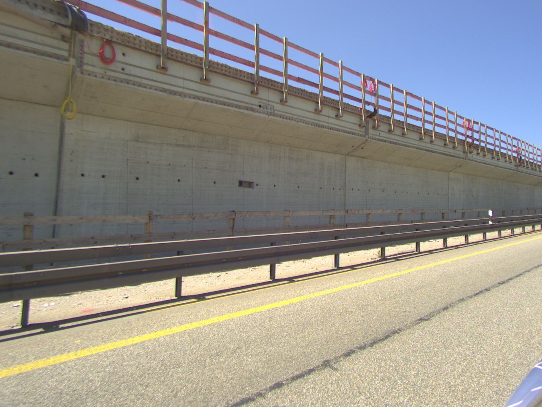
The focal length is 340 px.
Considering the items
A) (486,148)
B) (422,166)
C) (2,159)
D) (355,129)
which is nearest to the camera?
(2,159)

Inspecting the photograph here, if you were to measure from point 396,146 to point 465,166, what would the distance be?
8686 millimetres

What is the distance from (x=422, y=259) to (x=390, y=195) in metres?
7.53

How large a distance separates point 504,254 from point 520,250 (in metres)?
1.31

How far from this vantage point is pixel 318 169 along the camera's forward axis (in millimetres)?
12815

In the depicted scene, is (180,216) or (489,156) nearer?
(180,216)

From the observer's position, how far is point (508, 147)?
23769 mm

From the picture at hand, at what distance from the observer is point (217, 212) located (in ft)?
27.2

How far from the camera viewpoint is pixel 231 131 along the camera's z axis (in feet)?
33.1

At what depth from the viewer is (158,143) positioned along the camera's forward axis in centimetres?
888

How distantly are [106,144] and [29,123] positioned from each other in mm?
1511

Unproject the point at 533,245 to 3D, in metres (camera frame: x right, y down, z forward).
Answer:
(9.26, 1.42, 11.76)

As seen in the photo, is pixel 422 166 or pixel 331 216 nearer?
pixel 331 216

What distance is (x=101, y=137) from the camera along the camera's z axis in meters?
8.04

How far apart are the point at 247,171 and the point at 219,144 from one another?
4.14ft

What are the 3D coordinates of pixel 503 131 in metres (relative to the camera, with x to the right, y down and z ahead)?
(16.05, -4.81, 22.94)

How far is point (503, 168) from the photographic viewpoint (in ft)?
77.7

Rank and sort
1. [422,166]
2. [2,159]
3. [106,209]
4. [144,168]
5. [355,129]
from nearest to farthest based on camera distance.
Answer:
[2,159] < [106,209] < [144,168] < [355,129] < [422,166]

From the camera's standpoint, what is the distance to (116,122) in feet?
27.1

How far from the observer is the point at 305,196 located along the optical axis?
12.3 metres

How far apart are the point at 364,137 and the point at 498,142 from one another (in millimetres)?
14670

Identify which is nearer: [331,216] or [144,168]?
[144,168]

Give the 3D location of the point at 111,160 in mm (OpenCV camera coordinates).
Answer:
(-3853, -997, 8168)
